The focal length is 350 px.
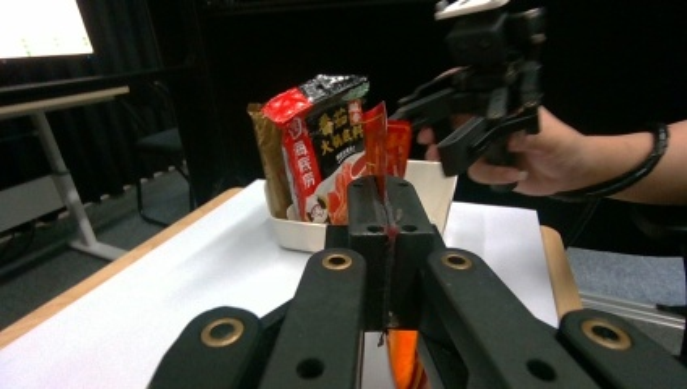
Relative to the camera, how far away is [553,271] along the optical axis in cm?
43.0

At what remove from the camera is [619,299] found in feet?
4.141

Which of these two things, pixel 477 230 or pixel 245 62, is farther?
pixel 245 62

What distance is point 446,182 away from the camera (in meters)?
0.479

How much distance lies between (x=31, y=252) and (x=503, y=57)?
221.9 centimetres

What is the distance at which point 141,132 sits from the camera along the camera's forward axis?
2.218 metres

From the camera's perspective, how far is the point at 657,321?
116.9cm

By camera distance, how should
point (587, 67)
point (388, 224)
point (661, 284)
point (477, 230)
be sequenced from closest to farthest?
point (388, 224), point (477, 230), point (587, 67), point (661, 284)

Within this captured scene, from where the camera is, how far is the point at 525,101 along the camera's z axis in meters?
0.241

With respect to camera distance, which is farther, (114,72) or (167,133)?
(114,72)

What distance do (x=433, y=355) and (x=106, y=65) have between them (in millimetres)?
2617

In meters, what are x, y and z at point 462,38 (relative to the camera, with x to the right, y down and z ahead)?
(0.092, -0.122, 0.271)

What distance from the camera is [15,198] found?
1.411 meters

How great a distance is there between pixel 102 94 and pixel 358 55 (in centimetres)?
86.1

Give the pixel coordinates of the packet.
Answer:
(388, 146)

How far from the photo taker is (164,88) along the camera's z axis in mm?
1533

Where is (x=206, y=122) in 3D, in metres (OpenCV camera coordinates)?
(-0.581, -0.307, 1.486)

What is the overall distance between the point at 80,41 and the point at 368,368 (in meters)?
1.719
